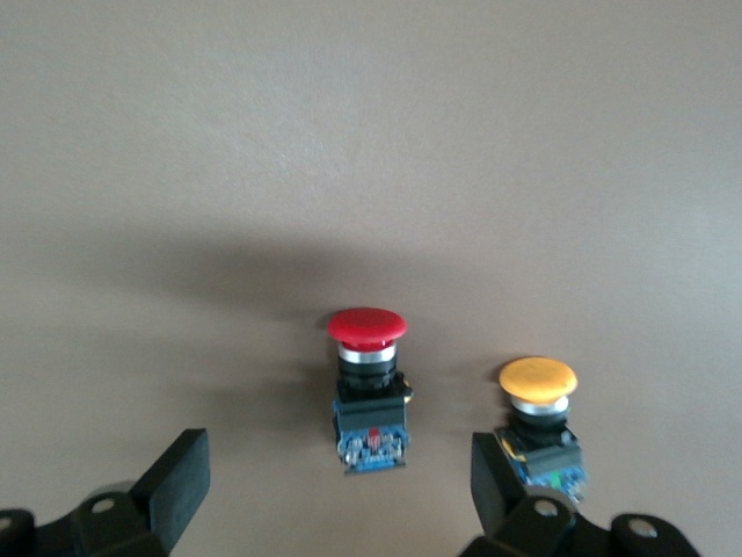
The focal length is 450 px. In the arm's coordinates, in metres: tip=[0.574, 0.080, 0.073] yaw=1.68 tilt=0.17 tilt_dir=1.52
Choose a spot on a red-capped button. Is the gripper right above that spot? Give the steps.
Red-capped button: at (368, 383)
Spot straight below the gripper: (327, 370)
Error right in the picture ≈ 0.017 m
Error up in the picture ≈ 0.002 m
Picture right, in the arm's axes = (cos(yaw), sin(yaw)) = (cos(1.68), sin(1.68)) = (-0.109, 0.994)
Picture up, in the arm's axes = (-sin(yaw), cos(yaw)) = (-0.994, -0.109)
Move = error right × picture right + error up × picture up = 0.017 × (-0.109, 0.994) + 0.002 × (-0.994, -0.109) = (-0.004, 0.017) m
Target = tip + move = (0.574, 0.080) + (-0.004, 0.017) = (0.570, 0.097) m
Distance to move = √((-0.004)² + 0.017²) = 0.017 m
Lined up (within 0.02 m)? 0.017 < 0.02, so yes
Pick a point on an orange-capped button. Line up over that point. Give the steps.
Orange-capped button: at (537, 400)
Spot straight below the gripper: (327, 370)
Error right in the picture ≈ 0.106 m
Error up in the picture ≈ -0.014 m
Picture right, in the arm's axes = (cos(yaw), sin(yaw)) = (cos(1.68), sin(1.68)) = (-0.109, 0.994)
Picture up, in the arm's axes = (-sin(yaw), cos(yaw)) = (-0.994, -0.109)
Move = error right × picture right + error up × picture up = 0.106 × (-0.109, 0.994) + (-0.014) × (-0.994, -0.109) = (0.002, 0.107) m
Target = tip + move = (0.574, 0.080) + (0.002, 0.107) = (0.576, 0.187) m
Distance to move = √(0.002² + 0.107²) = 0.107 m
Lined up before moving (within 0.02 m)? 0.107 ≥ 0.02, so no
